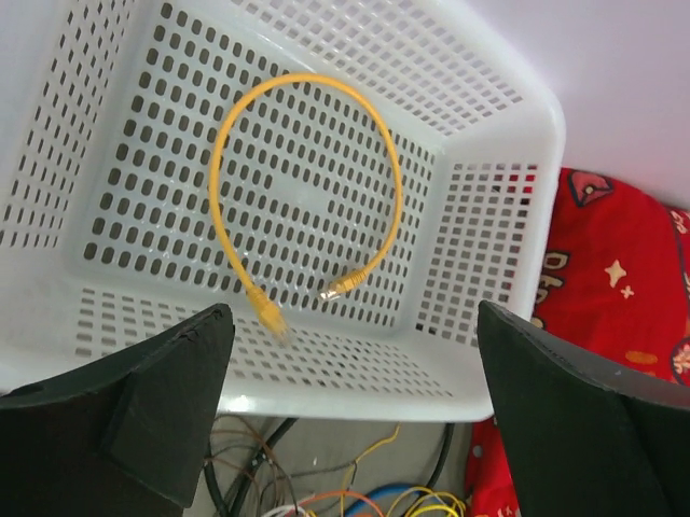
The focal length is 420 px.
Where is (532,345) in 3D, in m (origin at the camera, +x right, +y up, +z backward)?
(0.044, -0.021, -0.102)

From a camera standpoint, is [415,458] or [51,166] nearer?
[51,166]

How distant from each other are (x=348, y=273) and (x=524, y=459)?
0.256 metres

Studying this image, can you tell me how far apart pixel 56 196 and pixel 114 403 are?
18.1 cm

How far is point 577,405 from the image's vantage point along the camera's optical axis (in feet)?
0.266

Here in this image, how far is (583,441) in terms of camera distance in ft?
0.258

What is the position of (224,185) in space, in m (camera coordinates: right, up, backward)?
(-0.088, 0.051, -0.295)

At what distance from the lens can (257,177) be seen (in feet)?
1.015

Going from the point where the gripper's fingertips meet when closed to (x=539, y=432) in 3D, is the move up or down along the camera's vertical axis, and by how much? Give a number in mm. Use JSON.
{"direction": "down", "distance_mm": 22}

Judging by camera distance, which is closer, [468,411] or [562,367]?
[562,367]

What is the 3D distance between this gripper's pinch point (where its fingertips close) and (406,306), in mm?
252

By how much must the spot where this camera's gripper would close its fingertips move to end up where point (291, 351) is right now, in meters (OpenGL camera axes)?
(-0.039, -0.041, -0.123)

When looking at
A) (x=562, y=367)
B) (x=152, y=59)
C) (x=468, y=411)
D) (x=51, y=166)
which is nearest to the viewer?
(x=562, y=367)

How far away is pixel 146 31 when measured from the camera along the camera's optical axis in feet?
0.842

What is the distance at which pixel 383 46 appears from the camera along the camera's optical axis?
0.298 m

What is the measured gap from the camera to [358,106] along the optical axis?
13.70 inches

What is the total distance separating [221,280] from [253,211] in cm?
5.5

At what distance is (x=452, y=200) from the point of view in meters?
0.398

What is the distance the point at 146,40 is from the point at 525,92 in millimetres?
271

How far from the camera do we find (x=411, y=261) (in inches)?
15.55

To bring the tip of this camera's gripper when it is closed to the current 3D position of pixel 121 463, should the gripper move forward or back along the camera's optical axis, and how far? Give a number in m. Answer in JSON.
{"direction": "back", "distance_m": 0.070}

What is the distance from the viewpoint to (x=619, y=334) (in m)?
0.415

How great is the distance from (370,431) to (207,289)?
20.9 centimetres

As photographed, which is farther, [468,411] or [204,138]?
[468,411]

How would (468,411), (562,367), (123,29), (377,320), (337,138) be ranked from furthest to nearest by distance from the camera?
(377,320), (337,138), (468,411), (123,29), (562,367)

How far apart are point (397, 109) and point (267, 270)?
0.583 feet

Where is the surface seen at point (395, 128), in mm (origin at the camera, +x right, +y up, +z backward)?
(40, 116, -374)
